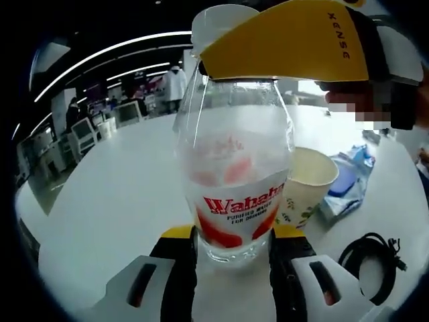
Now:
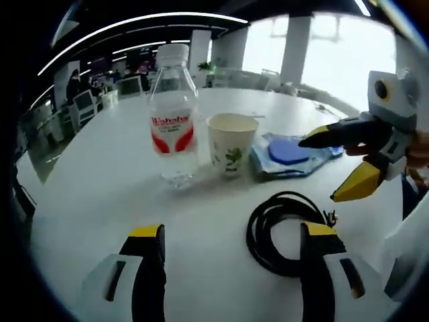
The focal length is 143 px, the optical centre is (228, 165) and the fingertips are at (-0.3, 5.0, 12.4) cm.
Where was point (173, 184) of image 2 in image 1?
[225, 257]
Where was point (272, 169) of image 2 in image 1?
[338, 208]
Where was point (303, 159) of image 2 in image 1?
[352, 185]
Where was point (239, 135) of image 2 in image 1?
[327, 188]
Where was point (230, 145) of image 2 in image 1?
[312, 202]
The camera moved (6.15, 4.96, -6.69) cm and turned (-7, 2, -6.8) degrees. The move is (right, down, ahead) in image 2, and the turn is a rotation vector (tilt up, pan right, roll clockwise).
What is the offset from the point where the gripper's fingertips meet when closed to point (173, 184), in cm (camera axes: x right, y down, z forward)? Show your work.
Same point in image 1: (225, 257)
Lens distortion: too large to triangulate
Depth by eye: about 18.4 cm
Right of the camera: about -7.5 cm
Down from the camera: about 2.6 cm
From the fingertips = (right, down, depth) - fingertips = (-7.5, 2.6, 18.4) - (-0.3, 5.0, 12.4) = (-7.2, -2.4, 6.0) cm
Is that point where the fingertips would close? no
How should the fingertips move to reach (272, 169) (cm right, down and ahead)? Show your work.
Same point in image 1: (338, 208)
Lens distortion: too large to triangulate
Depth by eye: about 21.9 cm
Right of the camera: about 7.0 cm
Down from the camera: about 0.6 cm
From the fingertips = (right, down, depth) - fingertips = (7.0, 0.6, 21.9) - (-0.3, 5.0, 12.4) = (7.3, -4.4, 9.5) cm
Is that point where the fingertips would close? no
